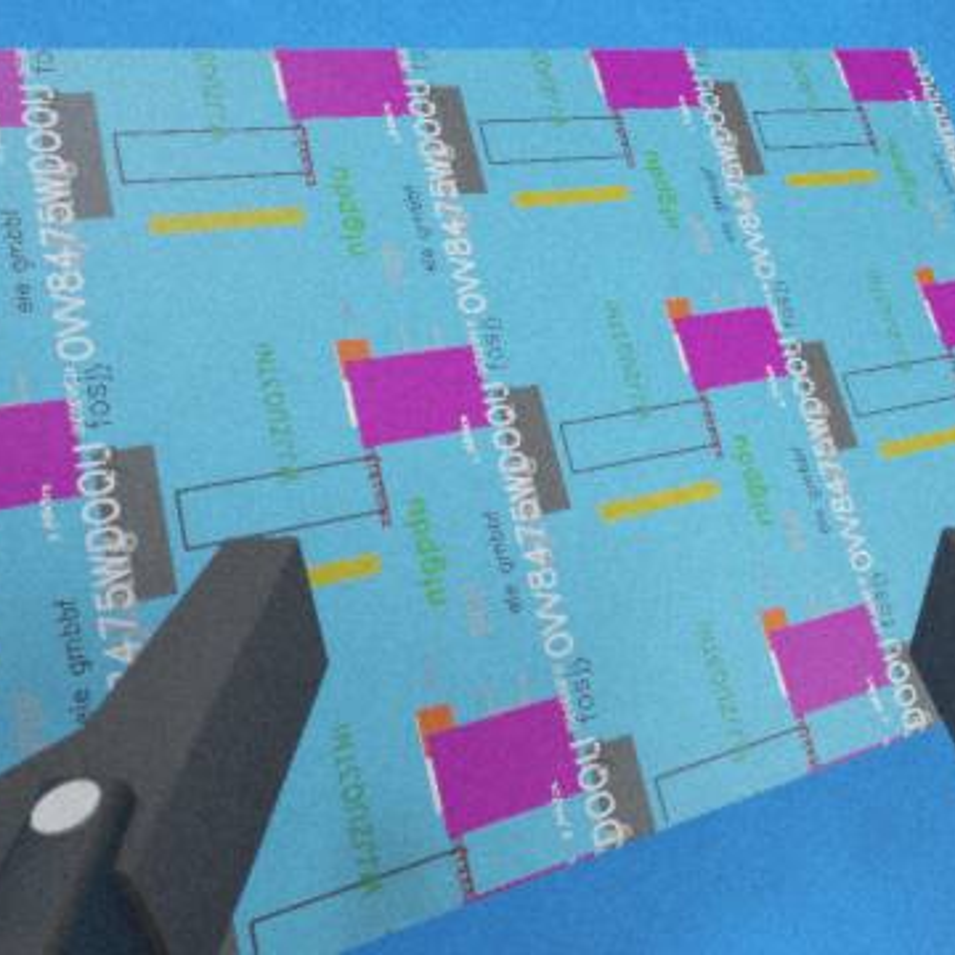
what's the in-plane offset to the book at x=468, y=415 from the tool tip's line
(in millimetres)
left: 26, up: 0

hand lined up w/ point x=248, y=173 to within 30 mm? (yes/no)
No.

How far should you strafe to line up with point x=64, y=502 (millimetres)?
left: 86

